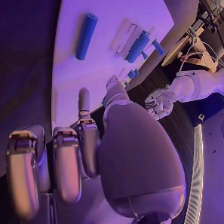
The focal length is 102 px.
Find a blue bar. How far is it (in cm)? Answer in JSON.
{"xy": [86, 36], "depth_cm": 10.0}
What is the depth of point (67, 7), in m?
0.07
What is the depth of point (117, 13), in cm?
11.5
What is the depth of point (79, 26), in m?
0.10
